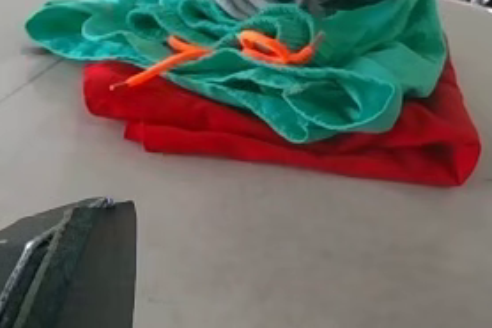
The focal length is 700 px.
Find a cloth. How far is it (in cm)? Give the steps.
Position in the image: (379, 52)
Edge pixels: (28, 32), (440, 70)
Apparent span = √((440 - 28)² + (70 - 32)²) = 414 px
True span ≈ 25.0 cm
Depth = focal length · true span / apparent span = 700 · 25.0 / 414 = 42.3 cm
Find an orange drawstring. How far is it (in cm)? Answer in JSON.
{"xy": [259, 46], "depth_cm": 37.7}
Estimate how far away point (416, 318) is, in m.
0.291
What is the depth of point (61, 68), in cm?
43.9
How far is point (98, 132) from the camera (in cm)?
38.0
